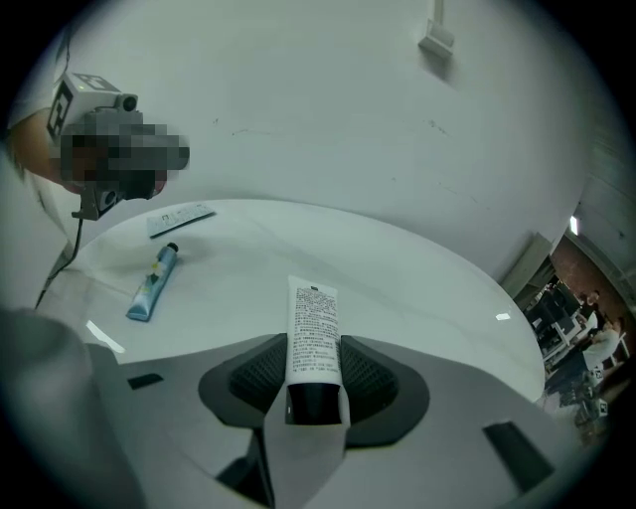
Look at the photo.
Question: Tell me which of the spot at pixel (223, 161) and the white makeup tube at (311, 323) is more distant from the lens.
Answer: The spot at pixel (223, 161)

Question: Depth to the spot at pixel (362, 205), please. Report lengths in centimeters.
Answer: 42.2 cm

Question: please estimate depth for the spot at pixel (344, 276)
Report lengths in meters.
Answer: 0.219 m

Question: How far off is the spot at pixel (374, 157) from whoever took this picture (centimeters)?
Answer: 33.6 cm

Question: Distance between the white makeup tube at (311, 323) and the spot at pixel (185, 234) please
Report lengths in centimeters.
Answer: 29.1 cm

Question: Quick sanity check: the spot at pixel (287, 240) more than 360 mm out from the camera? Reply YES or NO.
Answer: NO

